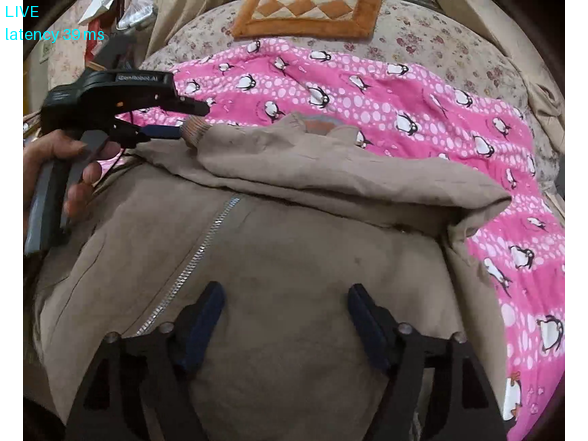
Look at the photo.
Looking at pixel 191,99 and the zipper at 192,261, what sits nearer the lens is the zipper at 192,261.
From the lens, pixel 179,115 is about 18.1 inches away.
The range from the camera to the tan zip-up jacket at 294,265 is 4.8 inches.
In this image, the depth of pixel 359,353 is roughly 3.3 inches.
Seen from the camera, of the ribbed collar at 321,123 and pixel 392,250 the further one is the ribbed collar at 321,123.
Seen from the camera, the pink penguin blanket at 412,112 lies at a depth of 11.8 inches.
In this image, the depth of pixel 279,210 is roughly 6.3 inches.
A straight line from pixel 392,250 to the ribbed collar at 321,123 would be 11.7 inches long.
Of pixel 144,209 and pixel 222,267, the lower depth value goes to pixel 222,267.
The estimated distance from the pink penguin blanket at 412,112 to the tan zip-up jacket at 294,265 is 15.5 inches.
